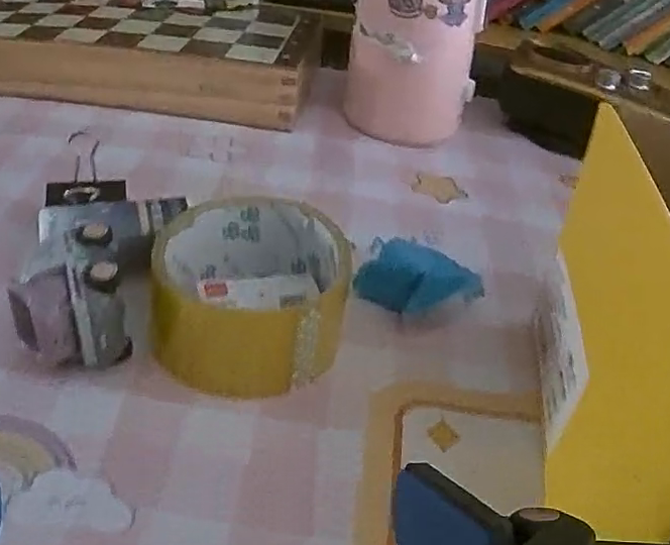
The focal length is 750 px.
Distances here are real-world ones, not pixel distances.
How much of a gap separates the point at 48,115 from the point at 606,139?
367 mm

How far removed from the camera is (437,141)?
0.519 m

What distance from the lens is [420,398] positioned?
0.312 meters

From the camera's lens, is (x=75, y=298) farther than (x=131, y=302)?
No

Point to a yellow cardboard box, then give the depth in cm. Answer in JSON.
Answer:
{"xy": [654, 332], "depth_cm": 20.9}

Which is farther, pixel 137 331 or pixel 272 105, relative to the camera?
pixel 272 105

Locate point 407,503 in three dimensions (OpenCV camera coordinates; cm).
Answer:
(1.3, 3.9, 12.7)

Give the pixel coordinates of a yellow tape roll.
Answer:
(250, 297)

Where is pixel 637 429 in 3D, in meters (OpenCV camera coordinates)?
(0.089, 0.044, 0.204)

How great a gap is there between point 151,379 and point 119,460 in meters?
0.045

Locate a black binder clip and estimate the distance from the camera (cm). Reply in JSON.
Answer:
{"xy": [86, 191], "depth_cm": 36.2}

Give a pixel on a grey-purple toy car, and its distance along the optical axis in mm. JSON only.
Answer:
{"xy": [79, 307], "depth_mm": 275}

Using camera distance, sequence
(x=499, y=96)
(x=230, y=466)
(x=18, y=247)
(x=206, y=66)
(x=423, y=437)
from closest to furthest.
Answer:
(x=230, y=466), (x=423, y=437), (x=18, y=247), (x=206, y=66), (x=499, y=96)

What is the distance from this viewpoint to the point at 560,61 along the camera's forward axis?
0.564 metres

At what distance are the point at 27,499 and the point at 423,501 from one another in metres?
0.175

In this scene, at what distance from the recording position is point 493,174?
498mm

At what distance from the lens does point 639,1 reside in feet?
2.122

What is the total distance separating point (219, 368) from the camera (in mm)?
290

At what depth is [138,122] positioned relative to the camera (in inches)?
19.27

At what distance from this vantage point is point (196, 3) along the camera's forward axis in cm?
57.8

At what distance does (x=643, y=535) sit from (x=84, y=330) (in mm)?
210
